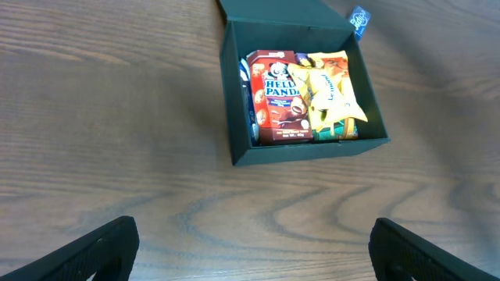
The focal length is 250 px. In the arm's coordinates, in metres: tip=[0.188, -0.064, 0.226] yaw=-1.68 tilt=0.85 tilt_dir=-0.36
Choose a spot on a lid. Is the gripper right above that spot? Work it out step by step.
Lid: at (308, 12)
Where the gripper would land: (198, 233)
Error right in the image ≈ 0.137 m
Error up in the image ≈ 0.329 m
Image right, in the arm's axes = (cos(yaw), sin(yaw)) = (cos(-1.68), sin(-1.68)) = (-0.109, -0.994)
Image up, in the arm's axes = (-sin(yaw), cos(yaw)) = (0.994, -0.109)
Move = error right · image right + error up · image up = 0.137 · (-0.109, -0.994) + 0.329 · (0.994, -0.109) = (0.312, -0.172) m
Goal = tip + move = (0.188, -0.064) + (0.312, -0.172) = (0.500, -0.236) m
Length of the move = √(0.312² + (-0.172)²) = 0.356 m
Lined up (within 0.02 m)? 0.356 ≥ 0.02, so no
